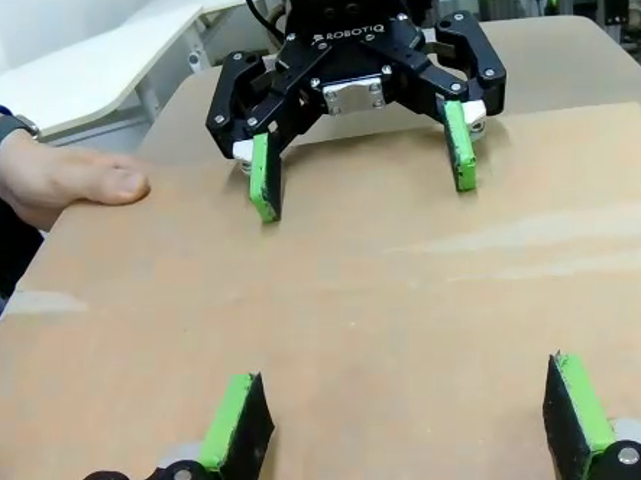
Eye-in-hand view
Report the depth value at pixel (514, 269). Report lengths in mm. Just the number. 187
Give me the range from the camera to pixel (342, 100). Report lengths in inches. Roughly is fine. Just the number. 10
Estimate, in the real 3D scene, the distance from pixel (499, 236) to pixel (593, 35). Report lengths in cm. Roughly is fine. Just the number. 52
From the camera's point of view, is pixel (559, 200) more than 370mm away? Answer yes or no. no
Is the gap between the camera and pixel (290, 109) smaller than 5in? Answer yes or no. no
